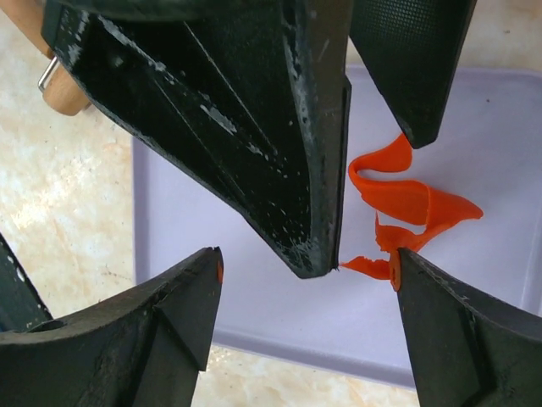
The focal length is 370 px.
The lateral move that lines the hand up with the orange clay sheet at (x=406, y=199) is 6.5cm to the right.
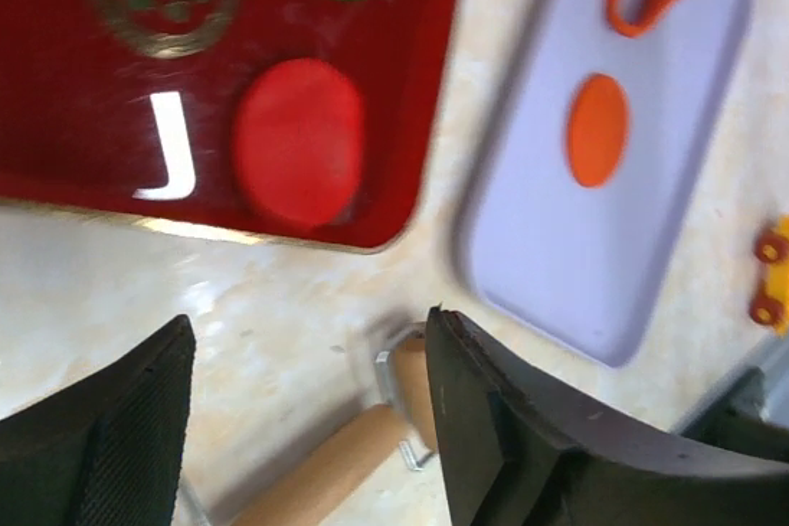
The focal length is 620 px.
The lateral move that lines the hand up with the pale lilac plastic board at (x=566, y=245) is 14.8cm to the right.
